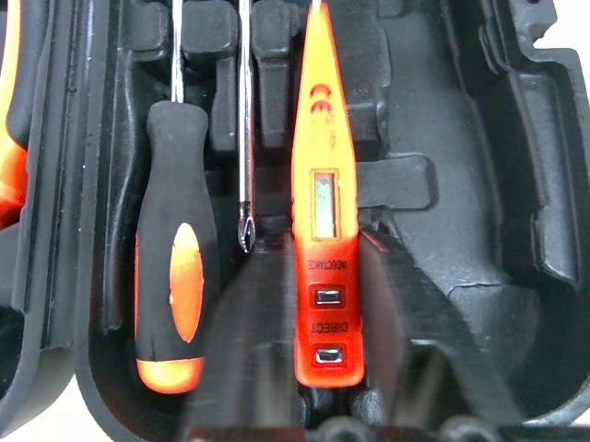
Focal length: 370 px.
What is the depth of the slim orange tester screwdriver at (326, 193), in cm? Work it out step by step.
Actual span ≈ 1.6 cm
Opposite edges: (292, 195), (356, 192)
Apparent span = sqrt((356 - 292)^2 + (195 - 192)^2) = 64 px
Depth = focal length * actual span / apparent span = 370 * 1.6 / 64 = 9.2 cm
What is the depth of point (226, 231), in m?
0.108
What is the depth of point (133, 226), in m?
0.102
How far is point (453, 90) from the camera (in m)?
0.124
